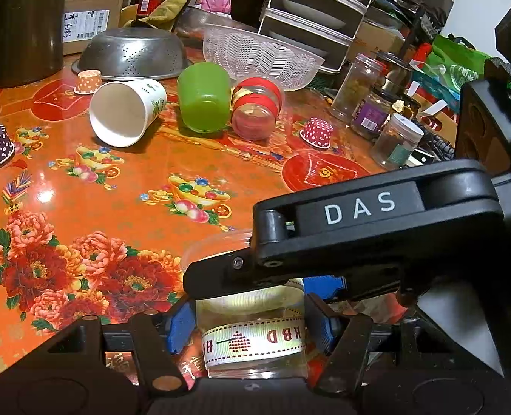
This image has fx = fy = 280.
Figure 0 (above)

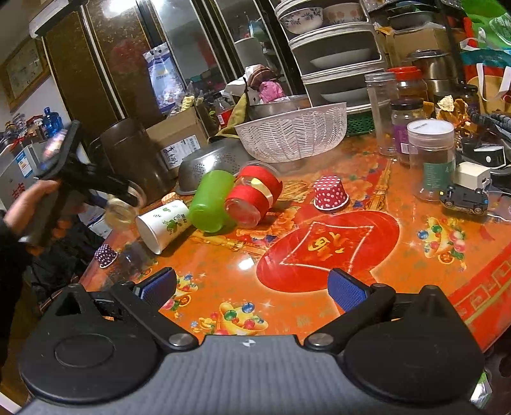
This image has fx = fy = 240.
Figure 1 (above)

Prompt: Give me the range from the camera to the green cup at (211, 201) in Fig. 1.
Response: 0.337 metres

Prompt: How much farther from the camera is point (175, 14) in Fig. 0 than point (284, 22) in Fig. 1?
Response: 0.138 metres

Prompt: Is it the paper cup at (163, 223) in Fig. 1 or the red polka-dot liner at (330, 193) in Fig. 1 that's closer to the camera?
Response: the red polka-dot liner

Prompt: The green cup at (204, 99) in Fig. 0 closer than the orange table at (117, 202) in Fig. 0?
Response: no

